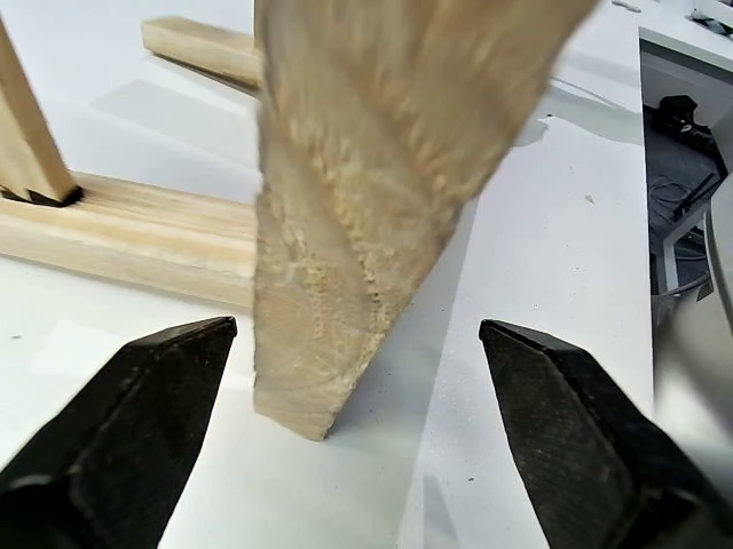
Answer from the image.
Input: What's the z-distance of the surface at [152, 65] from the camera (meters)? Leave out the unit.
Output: 0.257
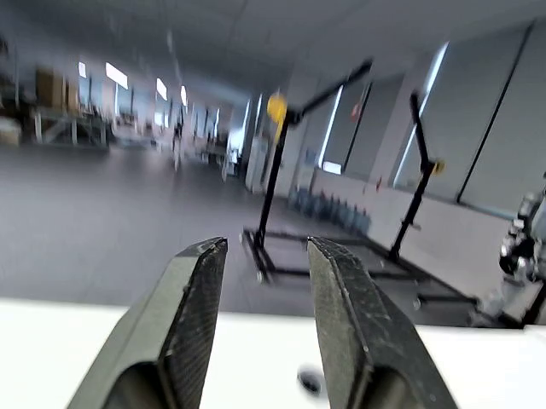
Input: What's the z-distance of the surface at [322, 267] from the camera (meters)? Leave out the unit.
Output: 0.081
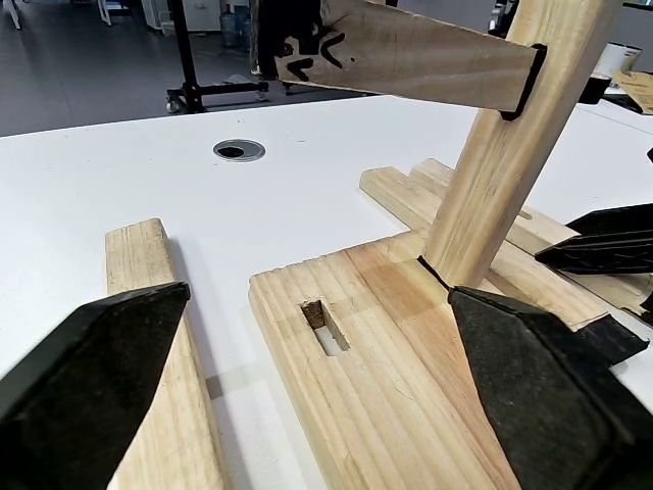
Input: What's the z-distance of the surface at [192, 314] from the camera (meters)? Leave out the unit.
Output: 0.196
